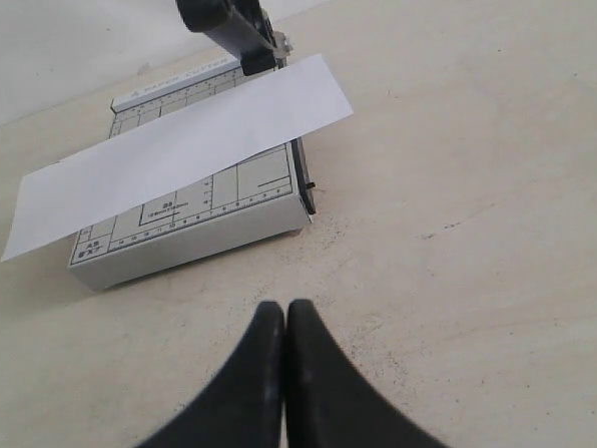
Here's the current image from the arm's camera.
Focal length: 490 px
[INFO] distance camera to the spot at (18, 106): 67.1cm.
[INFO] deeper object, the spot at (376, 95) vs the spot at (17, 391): The spot at (376, 95).
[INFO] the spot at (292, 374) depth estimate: 9.5cm.
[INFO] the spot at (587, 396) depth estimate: 23.2cm.
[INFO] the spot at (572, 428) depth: 22.6cm.
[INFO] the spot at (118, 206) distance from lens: 39.1cm.
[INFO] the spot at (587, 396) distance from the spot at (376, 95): 29.0cm.
